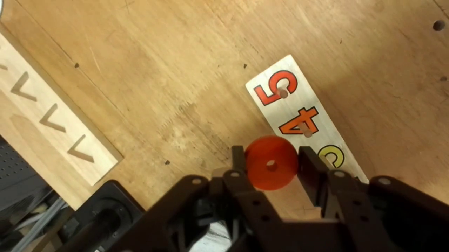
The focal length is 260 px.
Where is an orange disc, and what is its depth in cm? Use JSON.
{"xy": [270, 152], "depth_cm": 16.1}
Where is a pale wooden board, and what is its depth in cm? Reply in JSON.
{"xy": [89, 153], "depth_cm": 31.2}
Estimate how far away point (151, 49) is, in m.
0.279
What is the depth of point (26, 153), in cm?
33.4
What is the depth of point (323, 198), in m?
0.129
